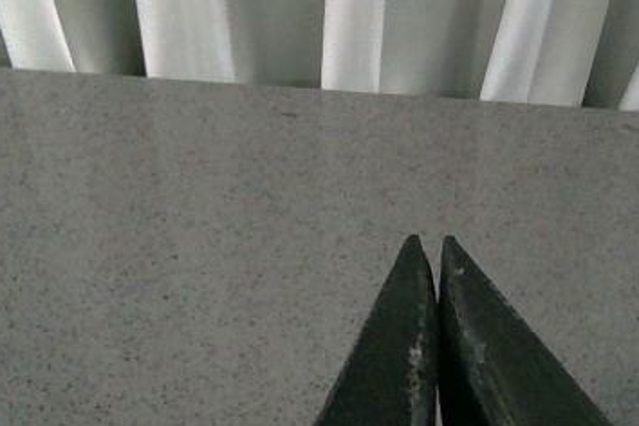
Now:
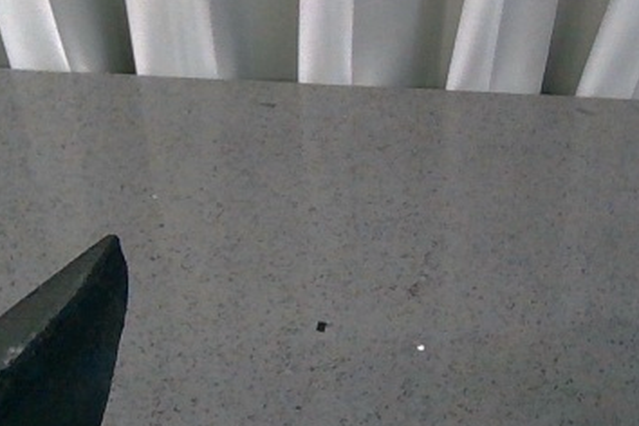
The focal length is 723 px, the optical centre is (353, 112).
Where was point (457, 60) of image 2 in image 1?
[494, 68]
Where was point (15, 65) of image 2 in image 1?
[16, 64]
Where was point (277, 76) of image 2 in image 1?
[297, 80]
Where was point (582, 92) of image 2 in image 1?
[627, 105]
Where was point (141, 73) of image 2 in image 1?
[152, 75]
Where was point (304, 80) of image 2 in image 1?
[327, 86]
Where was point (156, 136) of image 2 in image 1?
[168, 149]
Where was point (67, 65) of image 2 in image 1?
[72, 65]
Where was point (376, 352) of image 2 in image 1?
hidden
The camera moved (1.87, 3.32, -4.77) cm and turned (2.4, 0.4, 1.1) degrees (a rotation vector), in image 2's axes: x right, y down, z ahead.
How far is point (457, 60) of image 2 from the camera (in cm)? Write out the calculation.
Same point in image 1: (494, 68)
Lens distortion: small
With the camera's turn undone = (494, 68) rotated by (-2.4, -0.4, -1.1) degrees = (488, 96)
Parallax in y = 96 − 60 = 36 px
Pixels from centre = 96 − 112 = -16 px
Depth = (focal length × move down − pixels from centre × move ahead) / parallax = (723 × 3.32 − (-16) × (-4.77)) / 36 = (2400.36 − 76.32) / 36 = 2324.04 / 36 = 64.6 cm
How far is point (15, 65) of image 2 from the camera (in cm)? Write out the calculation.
Same point in image 1: (16, 64)
Lens distortion: small
With the camera's turn undone = (16, 64) rotated by (-2.4, -0.4, -1.1) degrees = (10, 101)
Parallax in y = 101 − 65 = 36 px
Pixels from centre = 101 − 112 = -11 px
Depth = (focal length × move down − pixels from centre × move ahead) / parallax = (723 × 3.32 − (-11) × (-4.77)) / 36 = (2400.36 − 52.47) / 36 = 2347.89 / 36 = 65.2 cm
